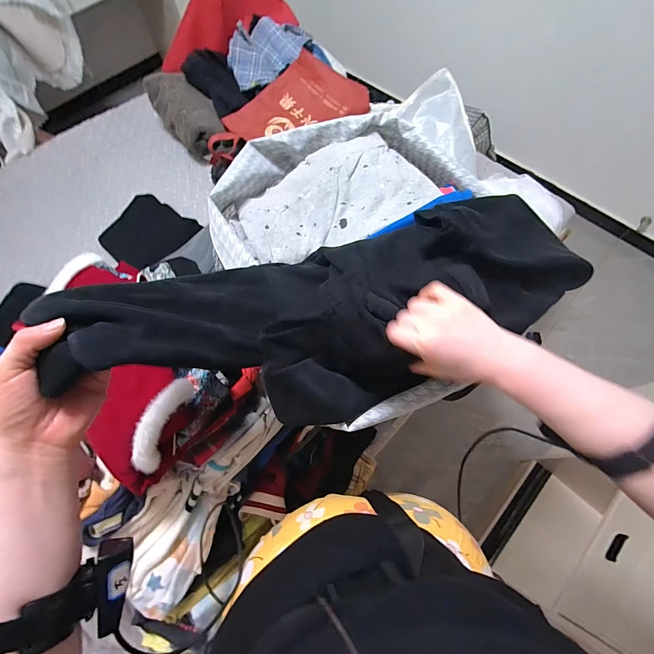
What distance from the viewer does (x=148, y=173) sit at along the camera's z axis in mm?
1359

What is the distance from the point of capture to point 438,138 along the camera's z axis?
1.025m

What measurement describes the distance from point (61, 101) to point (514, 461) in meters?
2.656

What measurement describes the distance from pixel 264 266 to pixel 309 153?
306 millimetres

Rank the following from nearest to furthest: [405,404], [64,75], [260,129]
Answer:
1. [405,404]
2. [260,129]
3. [64,75]

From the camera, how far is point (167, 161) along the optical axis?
4.447ft

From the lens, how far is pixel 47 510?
275 millimetres

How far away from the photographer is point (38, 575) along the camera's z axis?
264 mm

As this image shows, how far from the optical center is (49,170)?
4.450 feet

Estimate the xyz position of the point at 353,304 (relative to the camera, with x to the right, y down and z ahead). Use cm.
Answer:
(3.8, -3.2, 47.3)

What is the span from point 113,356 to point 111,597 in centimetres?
21.5

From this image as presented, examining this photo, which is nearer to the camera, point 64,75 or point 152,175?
point 152,175

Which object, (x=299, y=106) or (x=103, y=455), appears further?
(x=299, y=106)

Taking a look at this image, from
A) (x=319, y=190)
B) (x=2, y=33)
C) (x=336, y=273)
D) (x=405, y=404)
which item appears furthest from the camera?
(x=2, y=33)

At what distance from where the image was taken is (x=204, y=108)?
4.224ft

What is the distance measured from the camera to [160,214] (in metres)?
1.241

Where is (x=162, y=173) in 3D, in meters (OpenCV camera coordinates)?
(-0.654, -0.613, 1.347)

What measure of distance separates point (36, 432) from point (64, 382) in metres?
0.044

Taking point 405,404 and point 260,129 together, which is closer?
point 405,404

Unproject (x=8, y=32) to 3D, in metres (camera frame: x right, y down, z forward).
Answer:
(-1.300, -1.203, 1.380)

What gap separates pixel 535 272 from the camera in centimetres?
46.4

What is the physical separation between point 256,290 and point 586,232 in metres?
2.071

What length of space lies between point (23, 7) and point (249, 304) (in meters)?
1.882
